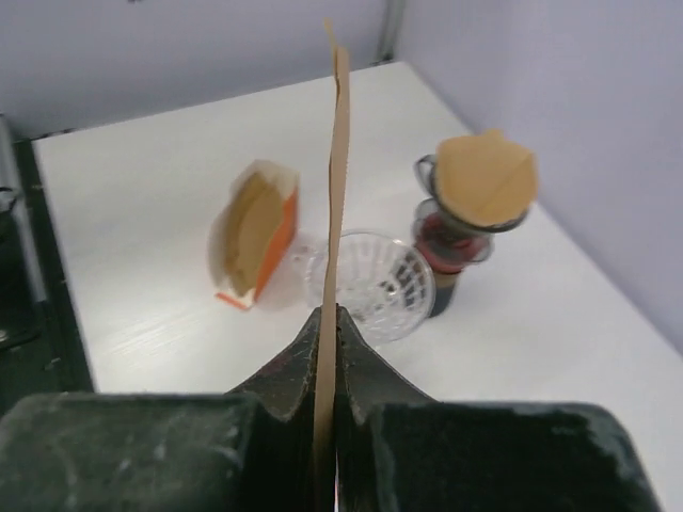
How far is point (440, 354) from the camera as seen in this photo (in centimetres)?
54.0

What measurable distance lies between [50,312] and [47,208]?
16.7cm

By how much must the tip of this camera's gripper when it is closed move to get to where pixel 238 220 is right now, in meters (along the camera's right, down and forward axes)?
(-0.121, -0.068, 0.358)

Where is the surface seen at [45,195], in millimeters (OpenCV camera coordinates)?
(-423, -91, 591)

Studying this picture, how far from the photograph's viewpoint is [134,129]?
0.682m

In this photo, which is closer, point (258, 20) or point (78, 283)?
point (78, 283)

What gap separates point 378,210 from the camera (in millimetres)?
656

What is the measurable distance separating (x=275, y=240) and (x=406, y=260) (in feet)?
0.679

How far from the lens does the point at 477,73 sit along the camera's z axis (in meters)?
0.744

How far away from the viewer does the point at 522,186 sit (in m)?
0.386

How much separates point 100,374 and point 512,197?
478 millimetres

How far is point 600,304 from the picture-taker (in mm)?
617

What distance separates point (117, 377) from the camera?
18.62 inches

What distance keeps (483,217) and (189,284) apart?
14.80 inches

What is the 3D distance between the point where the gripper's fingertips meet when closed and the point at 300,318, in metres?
0.400

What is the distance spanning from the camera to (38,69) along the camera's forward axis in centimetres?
62.9

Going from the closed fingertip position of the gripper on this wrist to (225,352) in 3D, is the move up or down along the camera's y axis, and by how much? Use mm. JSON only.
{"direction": "down", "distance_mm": 92}

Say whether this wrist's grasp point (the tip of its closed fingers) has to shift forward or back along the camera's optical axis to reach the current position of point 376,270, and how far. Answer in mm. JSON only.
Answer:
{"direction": "forward", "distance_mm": 235}

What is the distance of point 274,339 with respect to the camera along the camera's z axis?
0.522 meters

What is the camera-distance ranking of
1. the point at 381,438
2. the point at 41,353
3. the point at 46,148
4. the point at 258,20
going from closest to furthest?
the point at 381,438 → the point at 41,353 → the point at 46,148 → the point at 258,20

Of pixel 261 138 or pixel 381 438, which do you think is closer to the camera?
pixel 381 438

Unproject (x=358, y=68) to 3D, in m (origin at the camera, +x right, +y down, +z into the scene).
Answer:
(0.037, -0.423, 0.924)

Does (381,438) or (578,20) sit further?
(578,20)

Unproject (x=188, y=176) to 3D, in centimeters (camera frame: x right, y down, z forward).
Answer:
(-23.6, -12.8, 64.3)

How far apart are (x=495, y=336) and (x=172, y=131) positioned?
0.596 m

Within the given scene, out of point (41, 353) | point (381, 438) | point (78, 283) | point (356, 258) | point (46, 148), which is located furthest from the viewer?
point (46, 148)

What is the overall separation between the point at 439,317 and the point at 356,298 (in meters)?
0.215
